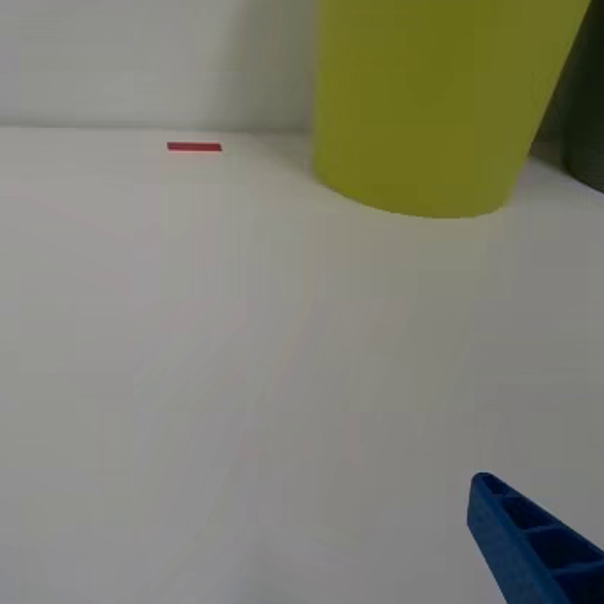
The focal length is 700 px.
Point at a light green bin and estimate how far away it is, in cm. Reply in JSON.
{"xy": [453, 23], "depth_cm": 42.7}
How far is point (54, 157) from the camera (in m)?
0.562
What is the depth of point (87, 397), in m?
0.314
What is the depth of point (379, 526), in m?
0.260
